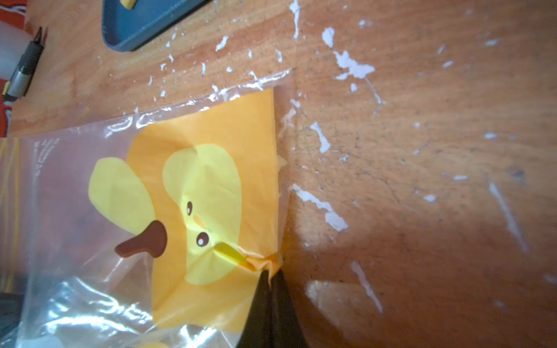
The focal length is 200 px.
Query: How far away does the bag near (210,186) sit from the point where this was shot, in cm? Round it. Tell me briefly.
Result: Roughly 11 cm.
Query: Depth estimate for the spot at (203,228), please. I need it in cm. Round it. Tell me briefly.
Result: 11 cm or so.
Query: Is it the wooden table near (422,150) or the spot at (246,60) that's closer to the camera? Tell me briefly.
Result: The wooden table near (422,150) is the nearer one.
